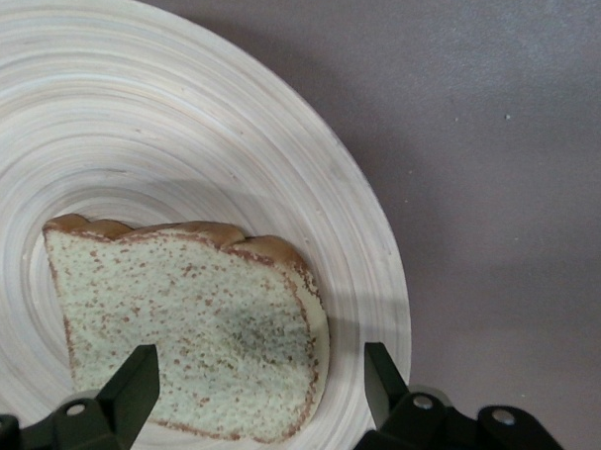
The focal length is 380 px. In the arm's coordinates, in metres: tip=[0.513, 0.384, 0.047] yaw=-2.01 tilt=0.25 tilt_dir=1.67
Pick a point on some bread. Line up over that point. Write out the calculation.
Bread: at (226, 302)
Going straight down, the gripper lands at: (265, 345)
Offset right in the image ≈ -0.016 m
Offset up in the image ≈ 0.020 m
Image right, in the arm's axes = (cos(yaw), sin(yaw)) = (cos(-2.01), sin(-2.01)) = (-0.425, -0.905)
Image up, in the arm's axes = (-sin(yaw), cos(yaw)) = (0.905, -0.425)
Move = offset right × image right + offset up × image up = -0.016 × (-0.425, -0.905) + 0.020 × (0.905, -0.425) = (0.025, 0.006) m
Goal = tip + move = (0.513, 0.384) + (0.025, 0.006) = (0.538, 0.390) m
Distance to move = √(0.025² + 0.006²) = 0.026 m
Already lined up (within 0.02 m)? 0.026 ≥ 0.02, so no
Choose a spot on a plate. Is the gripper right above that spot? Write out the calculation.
Plate: at (111, 109)
Going straight down, the gripper lands at: (265, 345)
Offset right in the image ≈ -0.066 m
Offset up in the image ≈ 0.103 m
Image right, in the arm's axes = (cos(yaw), sin(yaw)) = (cos(-2.01), sin(-2.01)) = (-0.425, -0.905)
Image up, in the arm's axes = (-sin(yaw), cos(yaw)) = (0.905, -0.425)
Move = offset right × image right + offset up × image up = -0.066 × (-0.425, -0.905) + 0.103 × (0.905, -0.425) = (0.121, 0.016) m
Goal = tip + move = (0.513, 0.384) + (0.121, 0.016) = (0.634, 0.400) m
Distance to move = √(0.121² + 0.016²) = 0.122 m
Lined up (within 0.02 m)? 0.122 ≥ 0.02, so no
